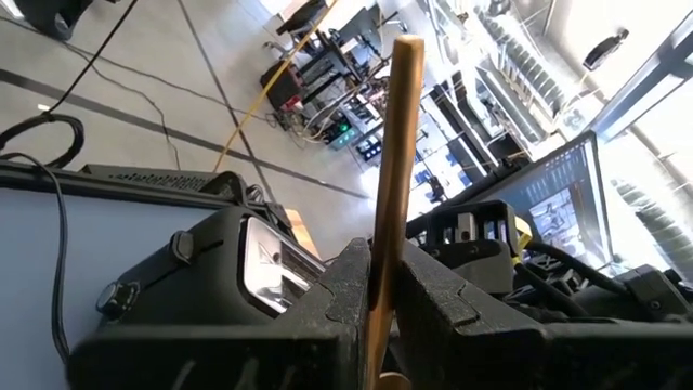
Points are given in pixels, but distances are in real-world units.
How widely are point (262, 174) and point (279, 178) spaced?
0.234 m

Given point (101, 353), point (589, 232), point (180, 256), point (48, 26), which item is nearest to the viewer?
point (101, 353)

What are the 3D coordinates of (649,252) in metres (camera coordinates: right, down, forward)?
(2.976, 0.543, 3.441)

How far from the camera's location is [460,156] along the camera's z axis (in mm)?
4442

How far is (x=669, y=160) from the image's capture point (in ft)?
10.554

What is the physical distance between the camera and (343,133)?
482.6 cm

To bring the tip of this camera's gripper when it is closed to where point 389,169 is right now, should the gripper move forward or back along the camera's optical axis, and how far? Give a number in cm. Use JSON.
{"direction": "back", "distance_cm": 2.7}

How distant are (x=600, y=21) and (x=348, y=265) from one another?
4086 mm

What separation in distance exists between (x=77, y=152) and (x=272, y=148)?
6.485 ft

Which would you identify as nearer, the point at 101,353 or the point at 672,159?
the point at 101,353

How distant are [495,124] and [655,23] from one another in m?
1.822

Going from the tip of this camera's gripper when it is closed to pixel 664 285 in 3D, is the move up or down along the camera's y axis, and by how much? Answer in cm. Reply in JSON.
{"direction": "down", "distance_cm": 3.3}

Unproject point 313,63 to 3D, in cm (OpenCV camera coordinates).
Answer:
(-40.8, -153.2, 397.4)

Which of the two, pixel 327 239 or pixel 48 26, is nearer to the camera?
pixel 48 26

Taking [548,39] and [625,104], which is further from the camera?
[548,39]

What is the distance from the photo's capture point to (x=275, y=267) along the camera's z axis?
323 millimetres

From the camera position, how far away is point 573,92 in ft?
11.539

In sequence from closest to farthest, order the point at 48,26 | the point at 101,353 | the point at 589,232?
1. the point at 101,353
2. the point at 589,232
3. the point at 48,26

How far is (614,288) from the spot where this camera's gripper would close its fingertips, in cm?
19.8

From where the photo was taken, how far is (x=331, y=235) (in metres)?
3.234

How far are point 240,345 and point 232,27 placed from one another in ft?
16.066

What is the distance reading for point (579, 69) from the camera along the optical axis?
3495mm

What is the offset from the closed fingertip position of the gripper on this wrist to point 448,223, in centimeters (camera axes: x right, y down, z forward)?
(5.8, -0.2, 13.0)

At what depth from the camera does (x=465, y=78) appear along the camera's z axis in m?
4.512

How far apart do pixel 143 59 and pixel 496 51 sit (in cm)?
373.5

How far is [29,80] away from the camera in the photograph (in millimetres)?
1464

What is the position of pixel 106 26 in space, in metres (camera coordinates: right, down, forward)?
(-1.477, -1.045, 2.109)
